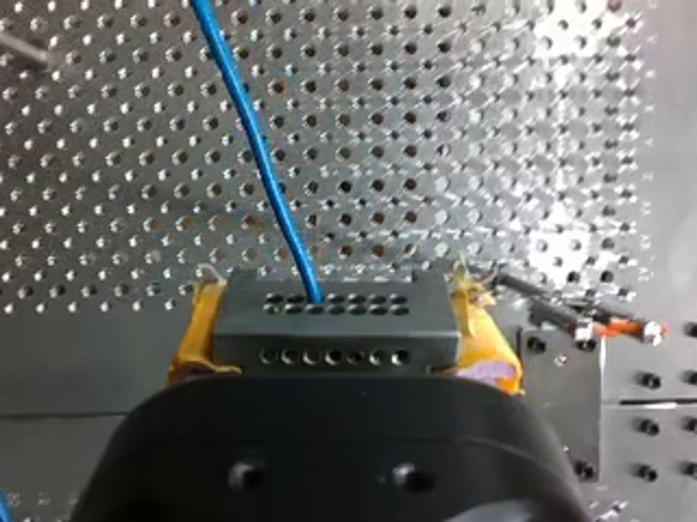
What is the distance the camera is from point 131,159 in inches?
15.73

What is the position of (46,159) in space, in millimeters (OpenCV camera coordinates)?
(-187, -63, 401)

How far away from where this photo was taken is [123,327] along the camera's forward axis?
41.1 centimetres

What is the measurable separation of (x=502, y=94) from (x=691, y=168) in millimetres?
124

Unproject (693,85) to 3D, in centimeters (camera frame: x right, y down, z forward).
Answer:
(20.6, -10.5, 39.8)

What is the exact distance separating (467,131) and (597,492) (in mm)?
246

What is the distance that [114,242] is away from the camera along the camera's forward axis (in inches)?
15.97

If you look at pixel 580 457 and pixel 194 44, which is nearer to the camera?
pixel 194 44

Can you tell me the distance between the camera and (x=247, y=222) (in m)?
0.41

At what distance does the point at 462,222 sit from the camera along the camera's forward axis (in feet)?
1.33

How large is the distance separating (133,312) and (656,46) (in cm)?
35.7

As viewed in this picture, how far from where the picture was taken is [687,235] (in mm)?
407

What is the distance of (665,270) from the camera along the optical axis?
40.9 cm

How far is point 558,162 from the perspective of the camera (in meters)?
0.40

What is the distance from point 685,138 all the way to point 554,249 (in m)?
0.10

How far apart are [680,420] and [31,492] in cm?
41.9

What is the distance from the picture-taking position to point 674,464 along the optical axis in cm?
42.1

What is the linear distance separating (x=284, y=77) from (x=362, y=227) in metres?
0.10

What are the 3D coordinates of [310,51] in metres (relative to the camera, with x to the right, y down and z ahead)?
(-0.023, -0.128, 0.398)
